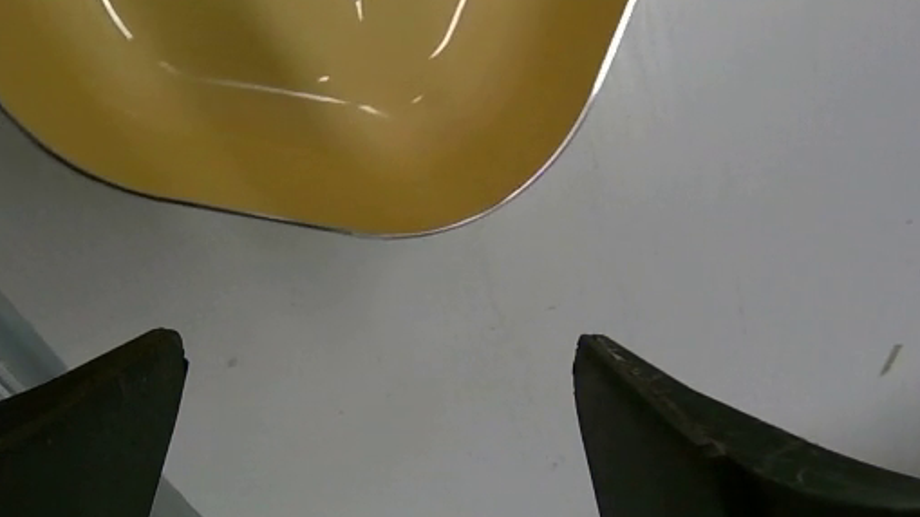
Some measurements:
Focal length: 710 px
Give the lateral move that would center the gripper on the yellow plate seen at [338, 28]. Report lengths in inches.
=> Best guess: 0.4 inches left.
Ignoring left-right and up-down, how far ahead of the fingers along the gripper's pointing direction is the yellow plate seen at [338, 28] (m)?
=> The yellow plate seen at [338, 28]: 0.084 meters.
